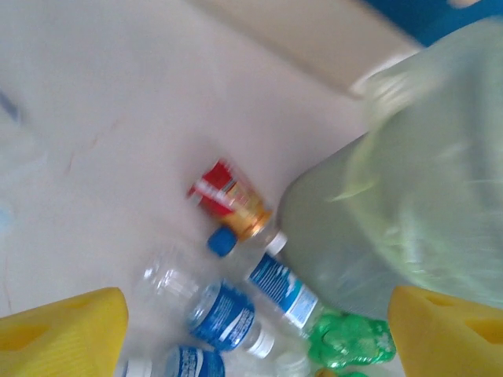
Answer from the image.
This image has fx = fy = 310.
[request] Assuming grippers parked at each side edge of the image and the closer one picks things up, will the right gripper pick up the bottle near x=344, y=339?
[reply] yes
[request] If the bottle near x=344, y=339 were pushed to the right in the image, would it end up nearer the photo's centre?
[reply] no
